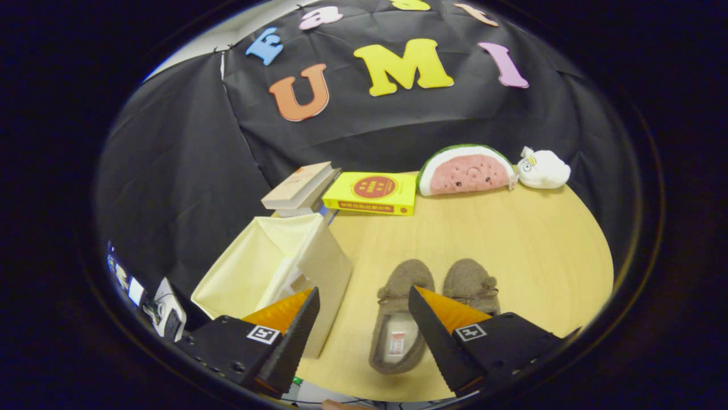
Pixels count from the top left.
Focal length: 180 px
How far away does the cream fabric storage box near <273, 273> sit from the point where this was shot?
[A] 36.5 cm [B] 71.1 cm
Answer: A
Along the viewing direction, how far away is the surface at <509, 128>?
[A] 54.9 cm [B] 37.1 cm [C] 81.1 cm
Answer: A
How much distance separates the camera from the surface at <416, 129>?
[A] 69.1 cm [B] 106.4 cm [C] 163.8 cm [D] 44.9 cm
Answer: A
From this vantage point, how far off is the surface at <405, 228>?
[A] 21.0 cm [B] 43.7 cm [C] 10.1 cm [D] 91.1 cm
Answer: B
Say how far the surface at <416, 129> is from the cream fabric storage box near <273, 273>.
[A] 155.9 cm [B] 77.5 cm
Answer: B
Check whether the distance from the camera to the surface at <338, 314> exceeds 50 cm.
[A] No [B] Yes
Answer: A
